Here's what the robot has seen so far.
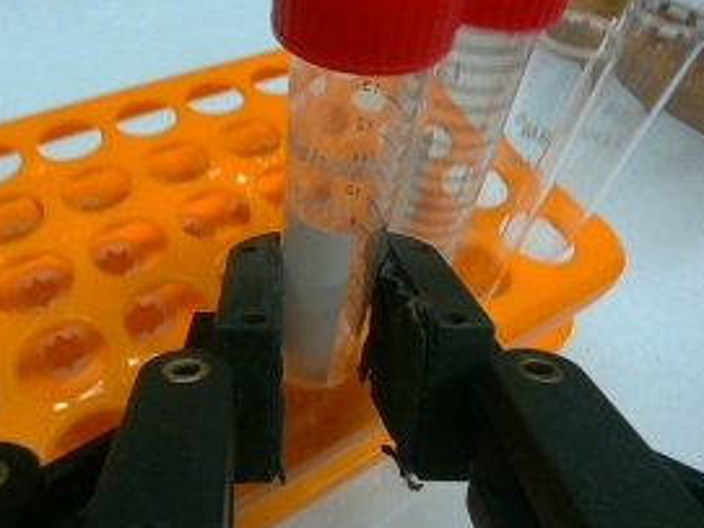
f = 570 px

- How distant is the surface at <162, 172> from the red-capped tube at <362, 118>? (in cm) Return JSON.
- {"result_cm": 10.3}
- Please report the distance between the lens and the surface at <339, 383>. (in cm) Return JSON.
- {"result_cm": 9.7}
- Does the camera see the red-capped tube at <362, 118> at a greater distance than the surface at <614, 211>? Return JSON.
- {"result": false}
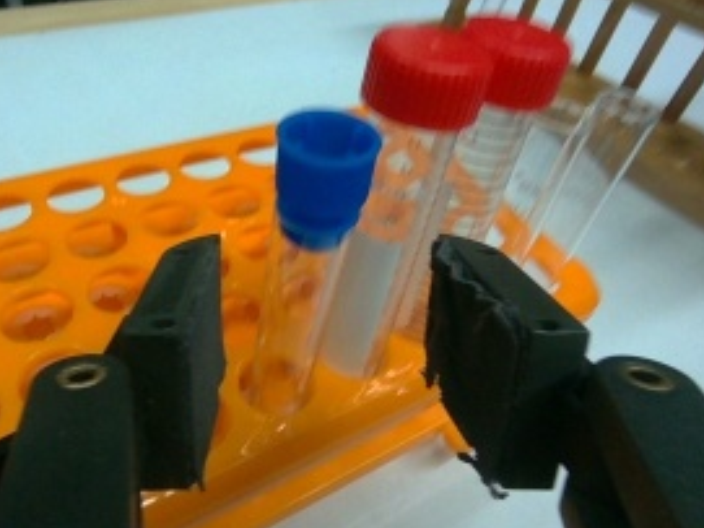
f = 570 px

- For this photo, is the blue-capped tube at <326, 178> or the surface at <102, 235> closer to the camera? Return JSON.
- {"result": "blue-capped tube at <326, 178>"}
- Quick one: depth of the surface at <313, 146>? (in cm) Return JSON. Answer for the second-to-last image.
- {"result_cm": 6.2}
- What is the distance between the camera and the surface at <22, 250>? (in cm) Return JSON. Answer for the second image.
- {"result_cm": 15.0}
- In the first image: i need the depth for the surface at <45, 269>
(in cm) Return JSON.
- {"result_cm": 12.1}
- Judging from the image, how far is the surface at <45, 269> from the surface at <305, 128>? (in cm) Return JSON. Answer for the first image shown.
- {"result_cm": 9.0}
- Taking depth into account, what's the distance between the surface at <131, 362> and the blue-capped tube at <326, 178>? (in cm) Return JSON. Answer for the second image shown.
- {"result_cm": 3.8}
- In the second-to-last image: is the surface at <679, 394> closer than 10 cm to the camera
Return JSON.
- {"result": false}
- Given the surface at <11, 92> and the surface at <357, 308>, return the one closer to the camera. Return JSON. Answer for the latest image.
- {"result": "surface at <357, 308>"}
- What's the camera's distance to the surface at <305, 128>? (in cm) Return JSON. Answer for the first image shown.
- {"result_cm": 6.1}
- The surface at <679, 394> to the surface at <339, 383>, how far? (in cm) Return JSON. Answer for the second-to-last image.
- {"result_cm": 13.3}
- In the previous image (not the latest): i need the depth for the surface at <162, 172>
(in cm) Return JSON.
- {"result_cm": 14.6}
